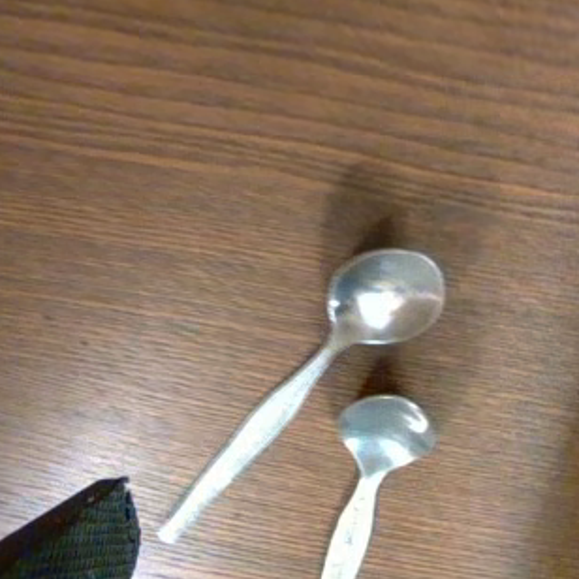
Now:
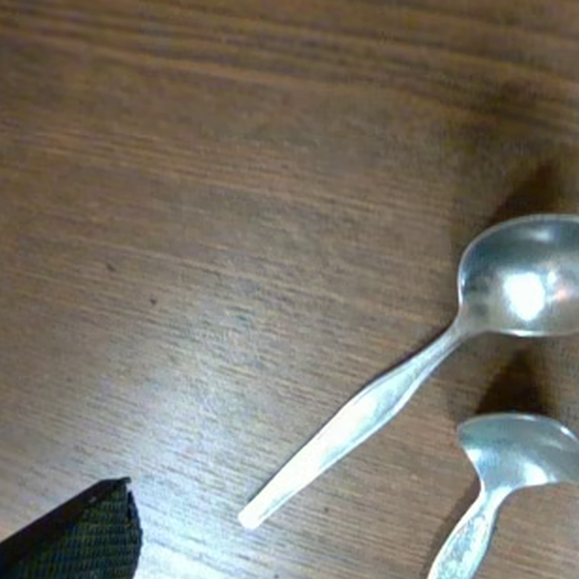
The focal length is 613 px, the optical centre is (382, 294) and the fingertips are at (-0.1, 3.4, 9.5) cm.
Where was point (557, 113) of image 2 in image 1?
[388, 184]
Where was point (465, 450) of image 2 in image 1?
[345, 443]
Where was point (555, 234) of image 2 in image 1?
[391, 263]
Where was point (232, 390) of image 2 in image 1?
[152, 414]
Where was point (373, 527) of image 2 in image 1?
[277, 525]
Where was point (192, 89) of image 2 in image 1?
[122, 172]
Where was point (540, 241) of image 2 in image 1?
[382, 270]
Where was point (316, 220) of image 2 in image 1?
[221, 267]
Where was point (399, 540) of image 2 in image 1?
[299, 534]
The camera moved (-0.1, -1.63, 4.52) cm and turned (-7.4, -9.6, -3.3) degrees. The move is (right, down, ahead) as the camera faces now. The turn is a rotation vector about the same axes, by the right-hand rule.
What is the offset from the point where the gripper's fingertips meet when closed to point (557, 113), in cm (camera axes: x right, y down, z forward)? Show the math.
Same point in image 1: (388, 184)
Lens distortion: small
Without the rotation = (388, 184) rotated by (7.4, 9.6, 3.3) degrees = (503, 101)
Disparity in x = 503 - 557 = -54 px
Pixels from centre = 503 - 382 = 121 px
Depth = (focal length * move right - pixels from centre * move ahead) / disparity = (613 * (-0.1) - 121 * 4.52) / (-54) = (-61.3 - 546.92) / (-54) = -608.22 / (-54) = 11.3 cm
Right of the camera = (x - centre x) * depth / focal length = (557 - 382) * 11.3 / 613 = 3.2 cm
Down from the camera = (y - centre y) * depth / focal length = (113 - 294) * 11.3 / 613 = -3.3 cm
From the fingertips = (right, down, depth) - fingertips = (3.2, -3.3, 11.3) - (-0.1, 3.4, 9.5) = (3.3, -6.7, 1.8) cm
Would the fingertips close on that exact spot? no
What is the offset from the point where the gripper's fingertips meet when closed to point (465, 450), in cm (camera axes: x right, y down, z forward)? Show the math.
Same point in image 1: (345, 443)
Lens distortion: small
Without the rotation = (345, 443) rotated by (7.4, 9.6, 3.3) degrees = (442, 362)
Disparity in y = 362 - 450 = -88 px
Pixels from centre = 362 - 294 = 68 px
Depth = (focal length * move down - pixels from centre * move ahead) / disparity = (613 * (-1.63) - 68 * 4.52) / (-88) = (-999.19 - 307.36) / (-88) = -1306.55 / (-88) = 14.8 cm
Right of the camera = (x - centre x) * depth / focal length = (465 - 382) * 14.8 / 613 = 2.0 cm
Down from the camera = (y - centre y) * depth / focal length = (450 - 294) * 14.8 / 613 = 3.8 cm
From the fingertips = (right, down, depth) - fingertips = (2.0, 3.8, 14.8) - (-0.1, 3.4, 9.5) = (2.1, 0.4, 5.3) cm
Would the fingertips close on that exact spot? no
